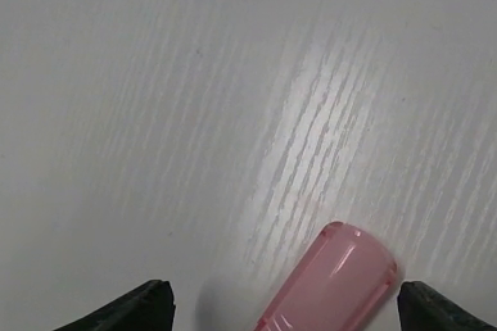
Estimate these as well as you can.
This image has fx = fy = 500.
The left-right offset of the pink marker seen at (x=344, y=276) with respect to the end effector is 19 mm right.
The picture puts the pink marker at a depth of 152 mm.
